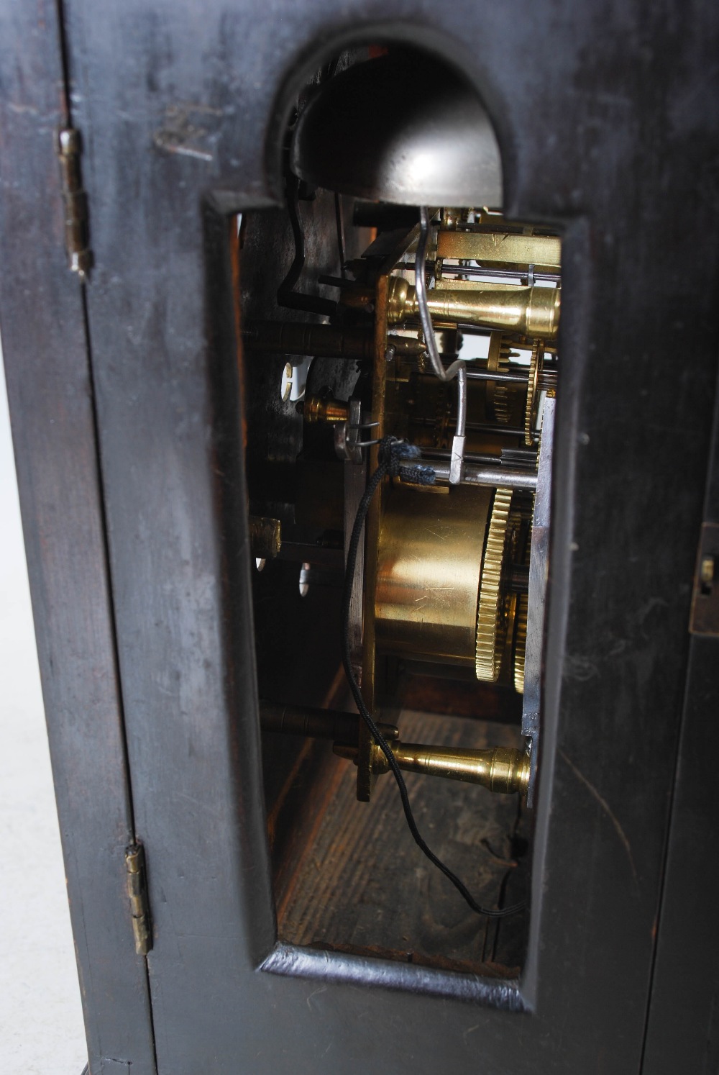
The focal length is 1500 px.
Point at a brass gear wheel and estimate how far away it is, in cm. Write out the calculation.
Pixel: (521, 622)
Edges: (517, 692), (532, 499)
Span in the image = sqrt((532 - 517)**2 + (692 - 499)**2) = 194 px
Actual span ~ 7.0 cm
Distance from the camera = focal length * actual span / span in the image = 1500 * 7.0 / 194 = 54.1 cm
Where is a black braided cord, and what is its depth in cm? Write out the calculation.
Pixel: (419, 475)
Edges: (380, 443), (477, 914)
Span in the image = sqrt((477 - 380)**2 + (914 - 443)**2) = 481 px
Actual span ~ 16.0 cm
Distance from the camera = focal length * actual span / span in the image = 1500 * 16.0 / 481 = 49.9 cm
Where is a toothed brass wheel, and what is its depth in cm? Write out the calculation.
Pixel: (492, 592)
Edges: (486, 678), (501, 489)
Span in the image = sqrt((501 - 486)**2 + (678 - 489)**2) = 190 px
Actual span ~ 6.6 cm
Distance from the camera = focal length * actual span / span in the image = 1500 * 6.6 / 190 = 52.1 cm
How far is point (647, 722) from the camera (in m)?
0.417
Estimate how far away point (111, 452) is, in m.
0.422
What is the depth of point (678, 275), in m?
0.383
